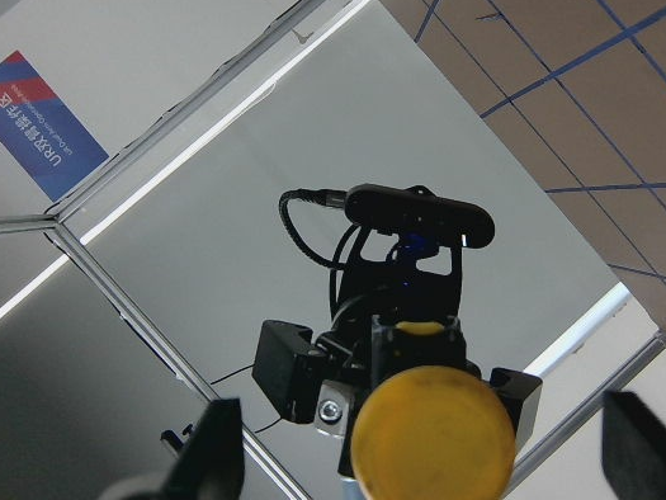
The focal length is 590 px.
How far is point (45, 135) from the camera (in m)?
2.609
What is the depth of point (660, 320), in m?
1.422
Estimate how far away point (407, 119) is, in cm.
266.3
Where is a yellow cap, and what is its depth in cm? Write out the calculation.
Location: (433, 433)
Edge pixels: (353, 433), (513, 433)
Size in the image = 513 - 353 = 160 px
True size ~ 3.8 cm
Depth = focal length * true size / size in the image = 590 * 3.8 / 160 = 14.0 cm
